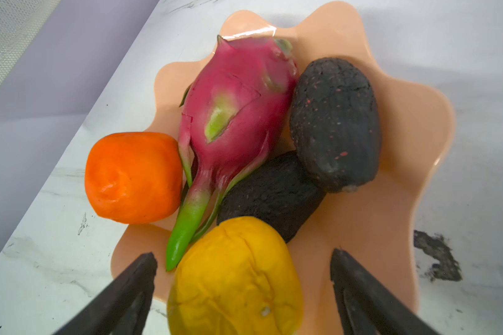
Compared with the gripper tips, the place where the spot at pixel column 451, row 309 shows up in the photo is lower.
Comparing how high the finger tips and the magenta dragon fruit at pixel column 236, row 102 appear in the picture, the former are lower.
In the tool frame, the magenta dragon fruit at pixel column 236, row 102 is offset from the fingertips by 0.004m left, 0.049m up and 0.076m forward.
